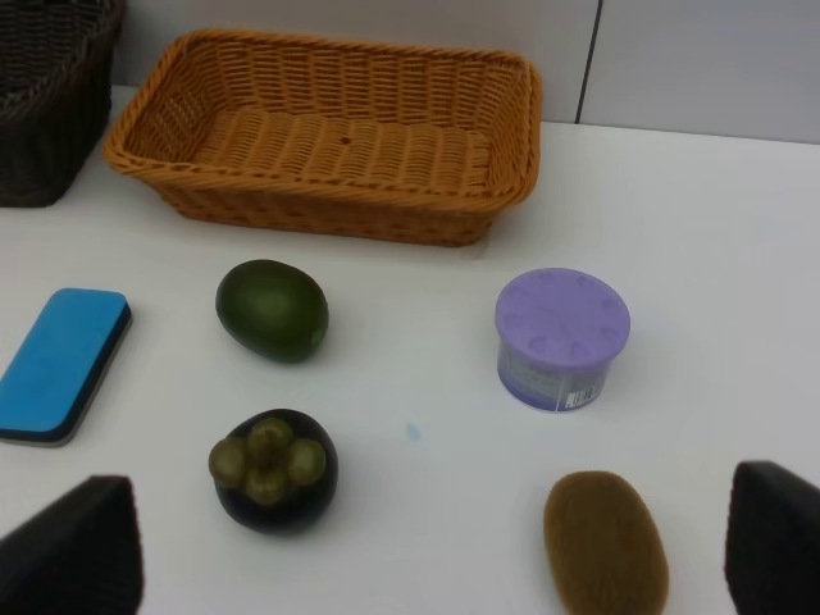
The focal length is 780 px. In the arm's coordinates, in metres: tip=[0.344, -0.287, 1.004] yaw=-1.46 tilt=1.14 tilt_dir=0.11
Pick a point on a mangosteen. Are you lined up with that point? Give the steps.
Mangosteen: pixel (270, 470)
Going straight down, the gripper lands: below the picture
Error right in the picture ≈ -0.060 m
Error up in the picture ≈ 0.140 m
Picture right, in the arm's axes = (cos(yaw), sin(yaw)) = (cos(-1.46), sin(-1.46)) = (0.111, -0.994)
Picture up, in the arm's axes = (-sin(yaw), cos(yaw)) = (0.994, 0.111)
Move = error right × picture right + error up × picture up = -0.060 × (0.111, -0.994) + 0.140 × (0.994, 0.111) = (0.133, 0.075) m
New position = tip + move = (0.344, -0.287) + (0.133, 0.075) = (0.477, -0.212) m
Distance to move = √(0.133² + 0.075²) = 0.153 m
Lined up (within 0.02 m)? 0.153 ≥ 0.02, so no
